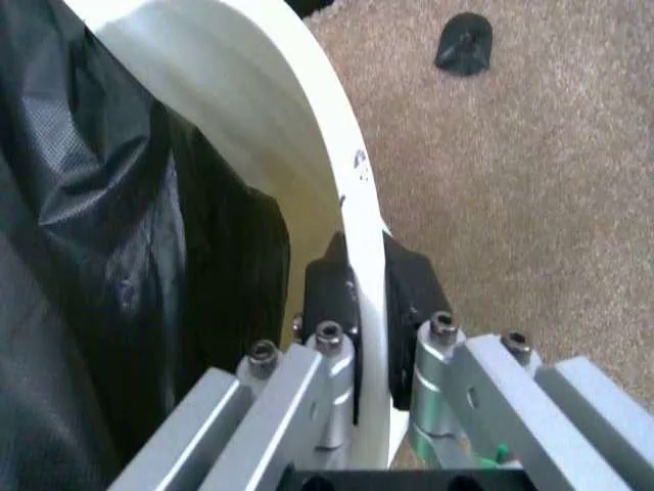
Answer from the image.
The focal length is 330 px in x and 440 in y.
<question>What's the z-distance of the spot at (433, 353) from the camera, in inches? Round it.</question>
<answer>3 in.</answer>
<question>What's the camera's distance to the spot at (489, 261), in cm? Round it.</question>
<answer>36 cm.</answer>
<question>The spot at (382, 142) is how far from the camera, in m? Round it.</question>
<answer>0.41 m.</answer>
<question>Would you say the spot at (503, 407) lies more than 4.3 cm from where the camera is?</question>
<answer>Yes.</answer>
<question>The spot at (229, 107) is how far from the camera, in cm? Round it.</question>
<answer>18 cm.</answer>
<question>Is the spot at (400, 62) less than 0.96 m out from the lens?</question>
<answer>Yes.</answer>
